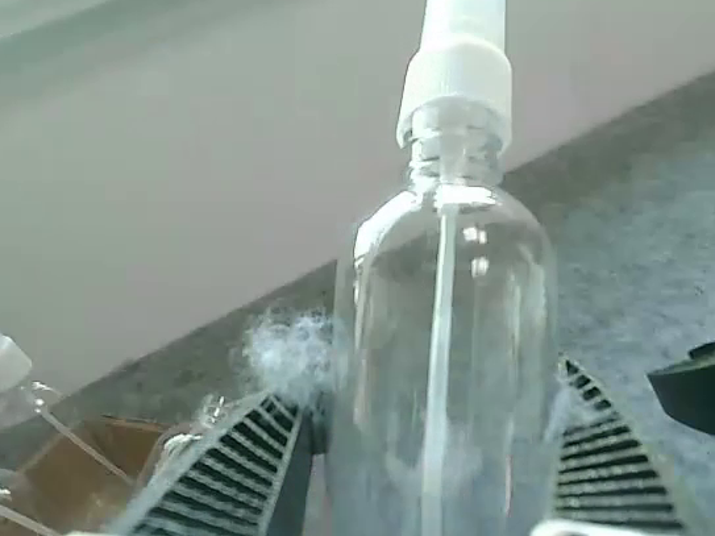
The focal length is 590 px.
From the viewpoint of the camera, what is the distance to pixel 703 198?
39.7 cm

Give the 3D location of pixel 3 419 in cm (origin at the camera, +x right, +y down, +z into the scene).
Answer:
(-16.0, 6.9, 26.8)

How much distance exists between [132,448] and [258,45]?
282 millimetres

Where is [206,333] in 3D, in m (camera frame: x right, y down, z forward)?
(-0.119, 0.052, 0.467)

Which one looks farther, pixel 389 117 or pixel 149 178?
pixel 389 117

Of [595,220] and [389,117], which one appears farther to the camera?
[389,117]

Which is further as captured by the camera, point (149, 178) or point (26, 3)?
point (149, 178)

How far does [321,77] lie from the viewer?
452 millimetres

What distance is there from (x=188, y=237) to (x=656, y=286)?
0.321 metres

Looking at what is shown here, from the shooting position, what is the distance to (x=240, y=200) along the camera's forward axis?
0.459 m

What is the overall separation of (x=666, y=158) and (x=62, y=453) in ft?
1.500

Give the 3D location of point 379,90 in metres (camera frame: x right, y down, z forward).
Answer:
(0.018, -0.140, 0.473)

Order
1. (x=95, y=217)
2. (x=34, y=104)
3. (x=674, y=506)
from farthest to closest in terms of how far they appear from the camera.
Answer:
(x=95, y=217), (x=34, y=104), (x=674, y=506)

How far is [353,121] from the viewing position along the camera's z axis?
474 millimetres

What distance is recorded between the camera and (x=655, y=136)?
1.653 ft

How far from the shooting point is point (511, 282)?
0.101m

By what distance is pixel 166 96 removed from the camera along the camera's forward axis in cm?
41.6

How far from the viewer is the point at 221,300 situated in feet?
1.575

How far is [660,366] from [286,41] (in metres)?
0.325

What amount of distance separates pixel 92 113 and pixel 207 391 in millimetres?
201

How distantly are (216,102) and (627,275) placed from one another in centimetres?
29.8

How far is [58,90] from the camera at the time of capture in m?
0.391

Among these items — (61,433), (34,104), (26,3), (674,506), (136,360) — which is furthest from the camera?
(136,360)
